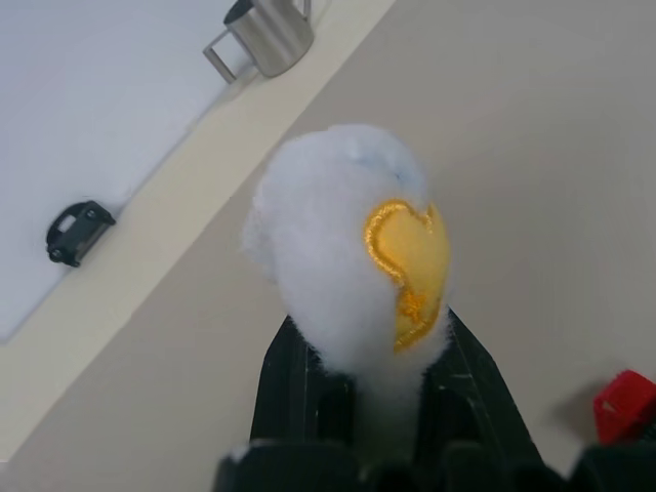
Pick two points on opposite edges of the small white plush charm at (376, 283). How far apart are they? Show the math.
Physical size ≈ 2.9 cm
Opposite edges: (298, 327), (448, 244)
Size in the image = √((448 - 298)² + (327 - 244)²) = 171 px
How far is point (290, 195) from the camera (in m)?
0.066
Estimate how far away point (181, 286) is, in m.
0.355
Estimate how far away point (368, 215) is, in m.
0.063
